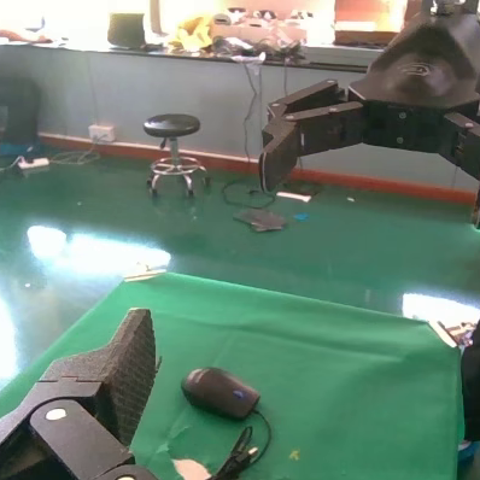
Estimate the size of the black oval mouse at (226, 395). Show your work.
True span ≈ 10.0 cm
Endpoints: (184, 378), (256, 407)
Span in the image = √((256 - 184)² + (407 - 378)²) = 78 px
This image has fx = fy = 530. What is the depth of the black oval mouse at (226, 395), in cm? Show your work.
Depth = focal length · true span / span in the image = 530 · 10.0 / 78 = 67.9 cm
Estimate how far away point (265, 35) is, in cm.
315.7
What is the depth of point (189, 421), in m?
0.664
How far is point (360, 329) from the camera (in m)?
0.840
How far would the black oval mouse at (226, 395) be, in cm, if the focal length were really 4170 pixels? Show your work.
Depth = focal length · true span / span in the image = 4170 · 10.0 / 78 = 534.6 cm
